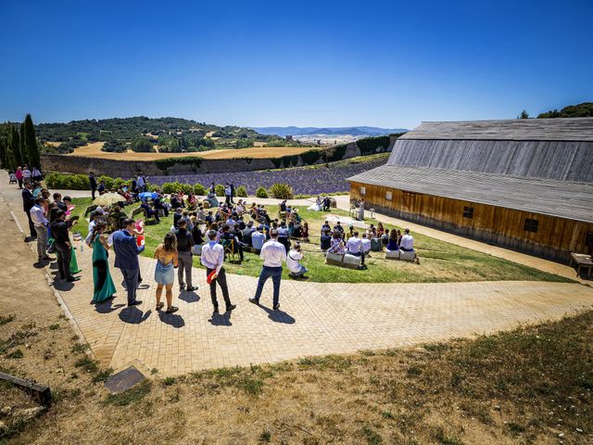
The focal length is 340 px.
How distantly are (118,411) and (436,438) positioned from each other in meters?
4.66

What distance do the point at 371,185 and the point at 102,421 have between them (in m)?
26.2

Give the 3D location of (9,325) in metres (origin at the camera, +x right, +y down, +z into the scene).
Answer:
(-5.93, 2.14, 7.00)

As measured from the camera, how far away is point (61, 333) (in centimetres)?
685

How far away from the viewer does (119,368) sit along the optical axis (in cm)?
594

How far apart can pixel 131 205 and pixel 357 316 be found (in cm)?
1684

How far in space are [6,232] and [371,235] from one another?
15.1 meters

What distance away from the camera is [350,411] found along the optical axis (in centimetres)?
534

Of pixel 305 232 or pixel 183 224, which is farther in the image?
pixel 305 232

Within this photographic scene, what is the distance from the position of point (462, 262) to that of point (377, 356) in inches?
406

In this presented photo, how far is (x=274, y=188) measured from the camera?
31391 millimetres

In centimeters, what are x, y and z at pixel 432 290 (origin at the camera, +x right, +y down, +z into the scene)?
(467, 234, 1165)

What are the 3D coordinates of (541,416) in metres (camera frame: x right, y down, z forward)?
(3.97, 3.15, 5.49)

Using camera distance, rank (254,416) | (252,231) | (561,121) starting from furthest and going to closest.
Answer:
(561,121) > (252,231) > (254,416)

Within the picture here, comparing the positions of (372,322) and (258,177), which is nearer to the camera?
(372,322)

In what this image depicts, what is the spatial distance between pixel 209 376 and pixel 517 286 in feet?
40.4

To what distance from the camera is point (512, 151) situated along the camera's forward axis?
23.1m

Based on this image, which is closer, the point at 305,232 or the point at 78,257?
the point at 78,257

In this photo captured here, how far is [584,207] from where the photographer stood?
1680cm

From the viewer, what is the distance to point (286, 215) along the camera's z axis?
18.6 m

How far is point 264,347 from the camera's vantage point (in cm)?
707

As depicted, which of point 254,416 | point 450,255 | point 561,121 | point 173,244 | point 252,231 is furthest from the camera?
point 561,121

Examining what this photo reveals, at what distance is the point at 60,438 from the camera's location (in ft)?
14.8
